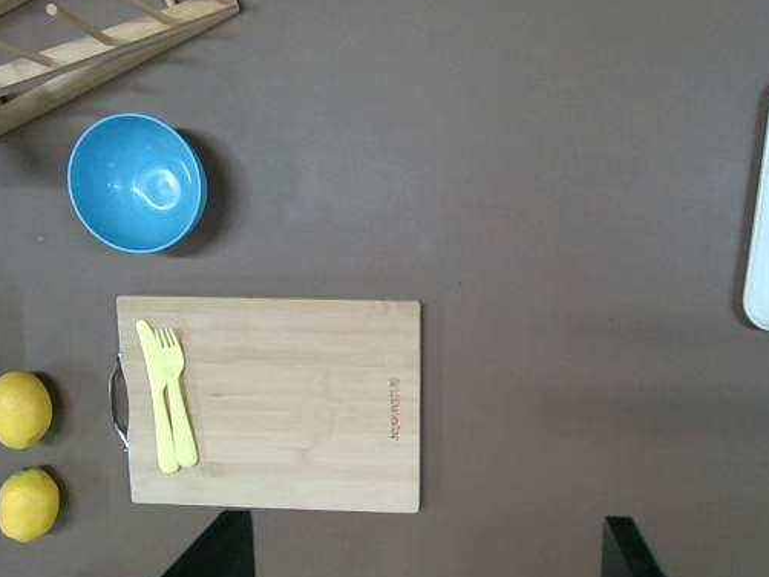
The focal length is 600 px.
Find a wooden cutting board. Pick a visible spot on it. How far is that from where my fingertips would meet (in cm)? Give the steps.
Where the fingertips would meet: pixel (428, 549), depth ≈ 16.4 cm
Wooden cutting board: pixel (268, 404), depth ≈ 65.0 cm
Ahead = object depth − fingertip depth = 65.0 − 16.4 = 48.6 cm
Right of the fingertips ≈ -20.6 cm
Down from the fingertips ≈ 2.5 cm
Straight-line distance = √(ahead² + right² + down²) = √(48.6² + (-20.6)² + 2.5²) = 52.8 cm
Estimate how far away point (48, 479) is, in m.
0.666
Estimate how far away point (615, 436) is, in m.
0.659
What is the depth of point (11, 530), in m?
0.641
